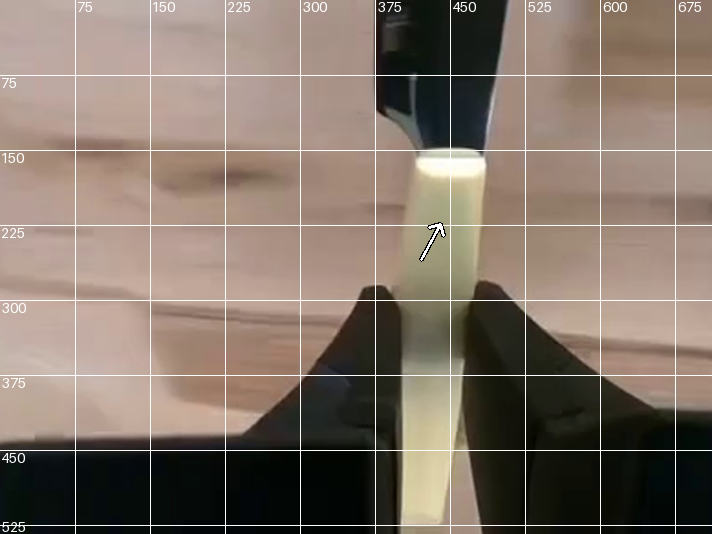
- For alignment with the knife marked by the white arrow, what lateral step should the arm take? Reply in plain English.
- Close to 0.1 centimeters right.
